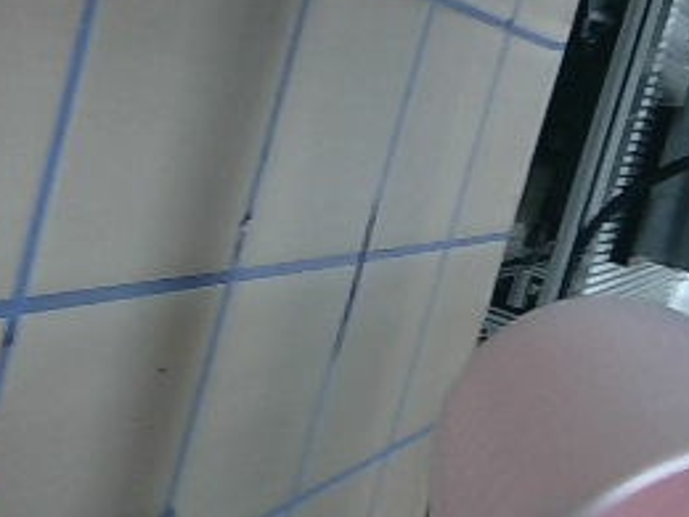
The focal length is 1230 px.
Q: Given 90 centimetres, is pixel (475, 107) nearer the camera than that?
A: no
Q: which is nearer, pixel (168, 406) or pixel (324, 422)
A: pixel (168, 406)
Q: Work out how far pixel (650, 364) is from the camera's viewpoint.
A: 16.7 centimetres
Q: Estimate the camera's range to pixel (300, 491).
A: 119.4 centimetres
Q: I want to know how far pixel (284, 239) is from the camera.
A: 101.3 centimetres
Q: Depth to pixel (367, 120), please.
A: 107.2 centimetres
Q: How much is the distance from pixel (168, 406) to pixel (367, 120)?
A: 30.9 centimetres
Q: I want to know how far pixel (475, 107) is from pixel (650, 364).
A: 112.9 centimetres
